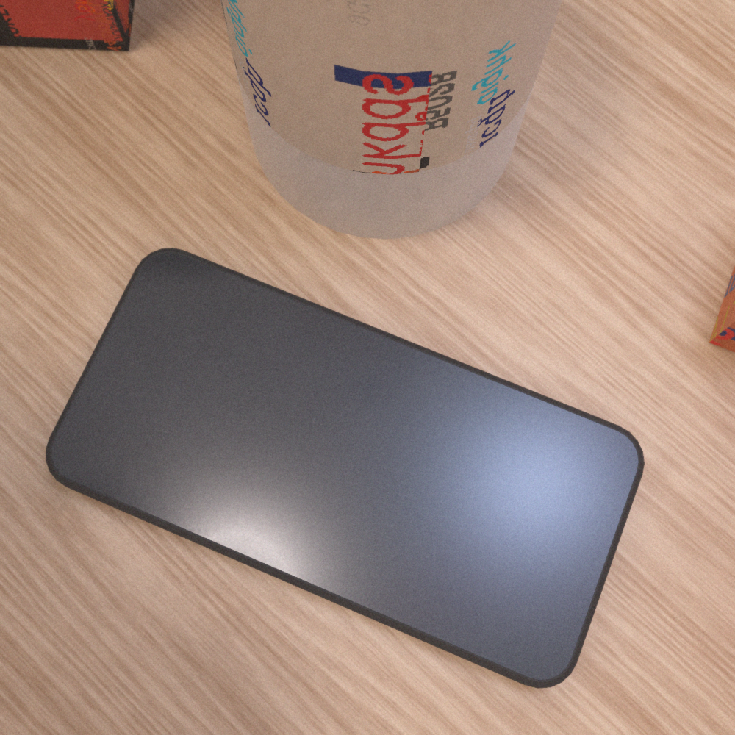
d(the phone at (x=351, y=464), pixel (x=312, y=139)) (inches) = 3.1
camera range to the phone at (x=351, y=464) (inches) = 9.6
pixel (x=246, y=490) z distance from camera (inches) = 9.5
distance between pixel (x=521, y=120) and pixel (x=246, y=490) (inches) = 4.6
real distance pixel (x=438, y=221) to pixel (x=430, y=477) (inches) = 2.7
